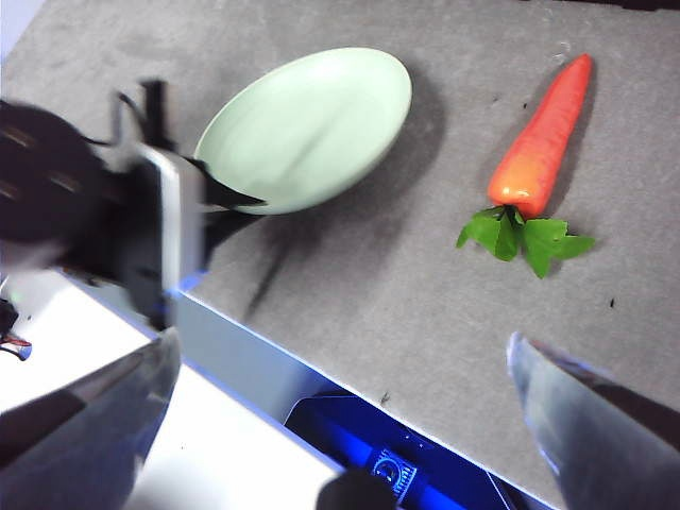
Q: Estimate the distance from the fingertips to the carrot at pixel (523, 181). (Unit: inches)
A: about 9.1 in
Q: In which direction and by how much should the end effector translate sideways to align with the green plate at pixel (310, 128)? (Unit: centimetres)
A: left 3.4 cm
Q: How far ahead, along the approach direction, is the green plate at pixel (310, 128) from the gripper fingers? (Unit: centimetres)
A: about 33.7 cm
